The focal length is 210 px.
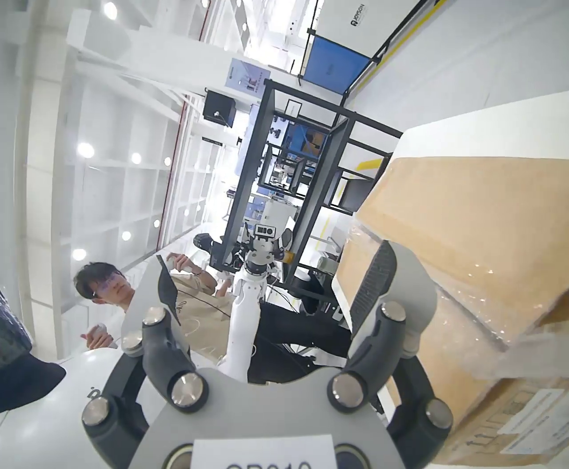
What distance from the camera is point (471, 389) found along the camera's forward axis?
0.136 m

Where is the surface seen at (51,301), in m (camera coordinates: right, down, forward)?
(-3.709, 1.129, 3.273)

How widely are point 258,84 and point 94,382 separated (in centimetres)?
388.2

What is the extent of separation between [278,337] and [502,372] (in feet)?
2.967

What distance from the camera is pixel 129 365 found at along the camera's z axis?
7.0cm

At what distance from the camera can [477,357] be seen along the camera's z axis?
0.140m

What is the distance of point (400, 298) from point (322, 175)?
3.127 ft

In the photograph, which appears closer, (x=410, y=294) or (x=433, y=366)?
(x=410, y=294)

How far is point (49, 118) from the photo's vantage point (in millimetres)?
2711

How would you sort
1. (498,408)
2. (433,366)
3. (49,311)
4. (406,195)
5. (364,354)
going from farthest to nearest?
1. (49,311)
2. (406,195)
3. (433,366)
4. (498,408)
5. (364,354)

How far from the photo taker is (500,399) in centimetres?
12.2

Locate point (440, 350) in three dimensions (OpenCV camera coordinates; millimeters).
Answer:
(135, 99, 171)

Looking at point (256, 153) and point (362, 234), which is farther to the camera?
point (256, 153)

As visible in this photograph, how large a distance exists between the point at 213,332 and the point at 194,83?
12.645 ft

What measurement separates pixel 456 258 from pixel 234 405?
21.6 cm

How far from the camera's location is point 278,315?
3.187 ft

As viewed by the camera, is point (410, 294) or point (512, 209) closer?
point (410, 294)

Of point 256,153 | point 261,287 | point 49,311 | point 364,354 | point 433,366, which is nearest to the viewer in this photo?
point 364,354

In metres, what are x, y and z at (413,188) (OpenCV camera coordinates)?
(0.176, -0.056, 0.276)

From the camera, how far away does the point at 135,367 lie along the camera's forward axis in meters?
0.070

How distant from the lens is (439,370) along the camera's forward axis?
6.54 inches

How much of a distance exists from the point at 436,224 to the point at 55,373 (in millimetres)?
652

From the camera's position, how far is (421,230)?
0.787 ft
